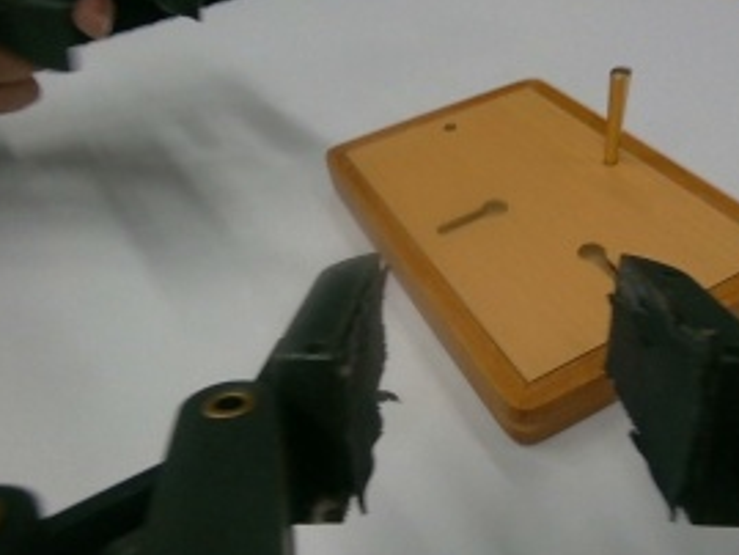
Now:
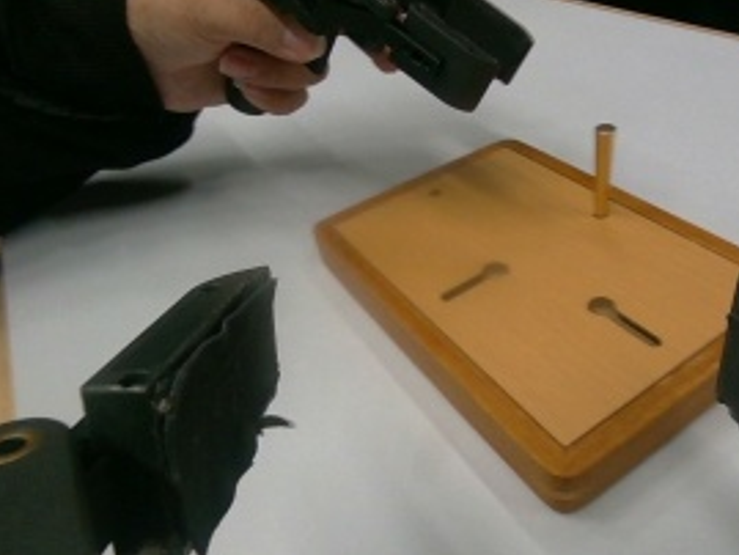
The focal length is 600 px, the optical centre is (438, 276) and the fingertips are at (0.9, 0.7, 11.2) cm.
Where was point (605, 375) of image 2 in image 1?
[581, 317]
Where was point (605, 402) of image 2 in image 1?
[575, 344]
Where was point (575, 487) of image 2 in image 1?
[532, 421]
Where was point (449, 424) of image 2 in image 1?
[431, 354]
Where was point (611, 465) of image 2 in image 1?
[574, 402]
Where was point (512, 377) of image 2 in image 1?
[487, 316]
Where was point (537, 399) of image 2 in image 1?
[510, 335]
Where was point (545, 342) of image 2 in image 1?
[525, 282]
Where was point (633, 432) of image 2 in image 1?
[595, 375]
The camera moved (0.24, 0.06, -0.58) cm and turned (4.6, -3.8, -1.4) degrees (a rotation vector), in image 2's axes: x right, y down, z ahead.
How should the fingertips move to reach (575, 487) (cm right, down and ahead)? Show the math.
In image 1: (532, 421)
Lens distortion: small
Without the rotation = (532, 421) rotated by (-4.6, 3.8, 1.4) degrees = (572, 478)
Disparity in y = 478 - 487 = -9 px, too small to triangulate
Depth by eye ≈ 17.1 cm
Right of the camera = (x - centre x) × depth / focal length = (575 - 438) × 17.1 / 600 = 3.9 cm
Down from the camera = (y - centre y) × depth / focal length = (487 - 276) × 17.1 / 600 = 6.0 cm
From the fingertips = (right, down, depth) - fingertips = (3.9, 6.0, 17.1) - (0.9, 0.7, 11.2) = (3.0, 5.3, 5.9) cm
Between the fingers? no
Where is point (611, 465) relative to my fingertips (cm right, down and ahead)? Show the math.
In image 1: (574, 402)
Lens distortion: small
Without the rotation = (574, 402) rotated by (-4.6, 3.8, 1.4) degrees = (616, 460)
Disparity in x = 616 - 611 = 5 px, too small to triangulate
Depth by eye ≈ 17.5 cm
Right of the camera = (x - centre x) × depth / focal length = (611 - 438) × 17.5 / 600 = 5.0 cm
Down from the camera = (y - centre y) × depth / focal length = (465 - 276) × 17.5 / 600 = 5.5 cm
From the fingertips = (right, down, depth) - fingertips = (5.0, 5.5, 17.5) - (0.9, 0.7, 11.2) = (4.1, 4.8, 6.3) cm
Between the fingers? no
